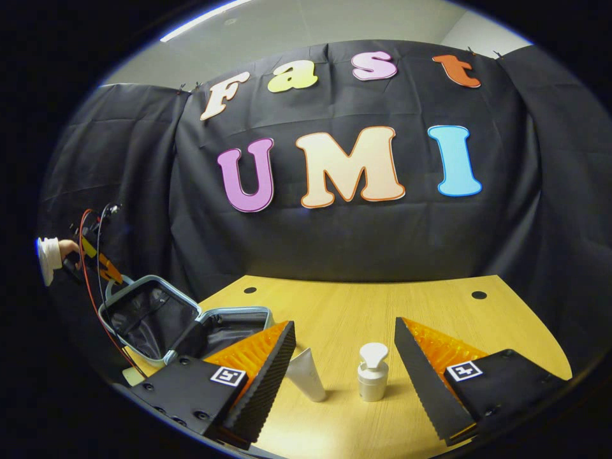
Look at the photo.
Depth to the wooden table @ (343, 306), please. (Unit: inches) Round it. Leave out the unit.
23

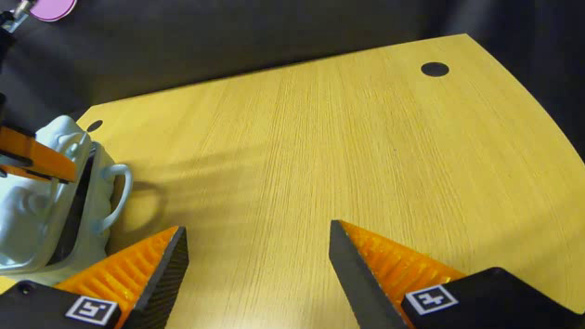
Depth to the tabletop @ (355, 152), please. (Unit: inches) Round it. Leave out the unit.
17

